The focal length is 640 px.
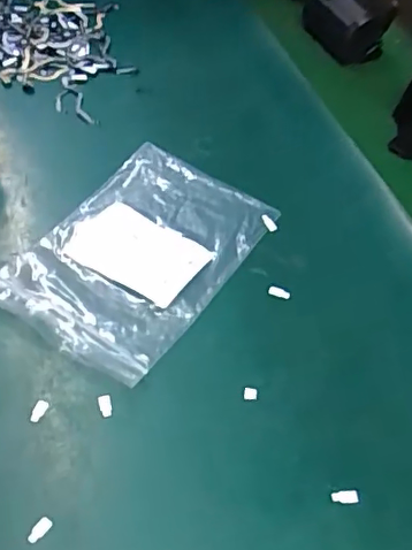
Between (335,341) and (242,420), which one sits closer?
(242,420)

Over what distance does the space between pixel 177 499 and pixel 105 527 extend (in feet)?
0.108

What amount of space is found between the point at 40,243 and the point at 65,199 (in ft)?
0.125

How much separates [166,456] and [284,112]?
11.16 inches

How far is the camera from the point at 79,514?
26.3 cm

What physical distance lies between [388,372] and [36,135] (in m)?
0.263

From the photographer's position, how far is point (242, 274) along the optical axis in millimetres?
360

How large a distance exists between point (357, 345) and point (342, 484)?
0.265 feet

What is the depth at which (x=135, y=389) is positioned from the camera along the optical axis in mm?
302

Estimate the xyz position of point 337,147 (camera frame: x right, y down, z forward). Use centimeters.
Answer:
(8.7, -8.5, 43.7)

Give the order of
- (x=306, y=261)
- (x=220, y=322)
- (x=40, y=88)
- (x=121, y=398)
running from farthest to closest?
(x=40, y=88) > (x=306, y=261) > (x=220, y=322) > (x=121, y=398)

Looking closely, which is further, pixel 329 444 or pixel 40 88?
pixel 40 88

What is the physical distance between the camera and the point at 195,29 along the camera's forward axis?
556 millimetres

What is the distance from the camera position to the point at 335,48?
53.0cm

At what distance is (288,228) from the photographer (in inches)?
15.35

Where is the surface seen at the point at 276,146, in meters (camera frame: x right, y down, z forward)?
(0.048, -0.087, 0.444)

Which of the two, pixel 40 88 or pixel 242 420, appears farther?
pixel 40 88

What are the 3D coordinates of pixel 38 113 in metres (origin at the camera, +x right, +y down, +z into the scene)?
(-0.115, -0.110, 0.434)

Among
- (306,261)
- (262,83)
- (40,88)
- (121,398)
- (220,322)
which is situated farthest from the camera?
(262,83)

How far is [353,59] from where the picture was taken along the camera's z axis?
53.4 centimetres

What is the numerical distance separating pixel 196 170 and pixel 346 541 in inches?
9.12

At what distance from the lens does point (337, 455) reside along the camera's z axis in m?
0.299

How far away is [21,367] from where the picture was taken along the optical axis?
0.304 metres
